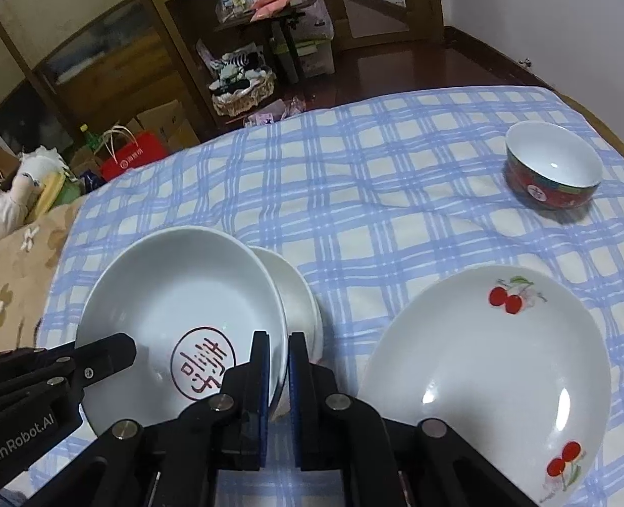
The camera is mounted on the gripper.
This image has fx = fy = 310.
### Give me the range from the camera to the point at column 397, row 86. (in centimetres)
130.9 centimetres

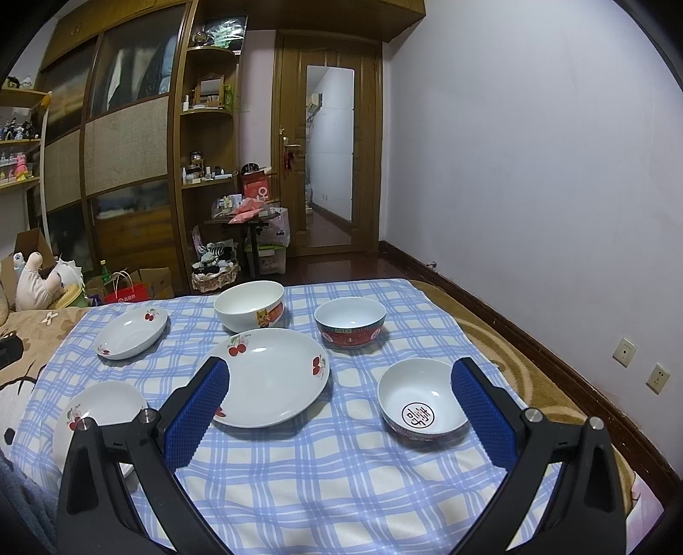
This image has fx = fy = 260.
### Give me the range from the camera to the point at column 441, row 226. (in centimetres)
157.2 centimetres

